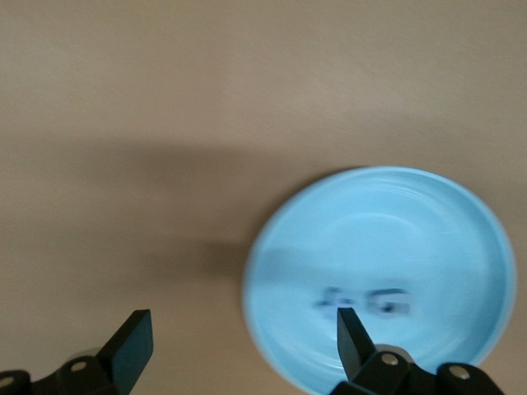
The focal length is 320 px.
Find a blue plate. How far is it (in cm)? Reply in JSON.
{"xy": [398, 244], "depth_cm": 24.8}
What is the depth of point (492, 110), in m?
0.23
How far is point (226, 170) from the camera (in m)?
0.24
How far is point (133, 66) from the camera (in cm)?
22.9
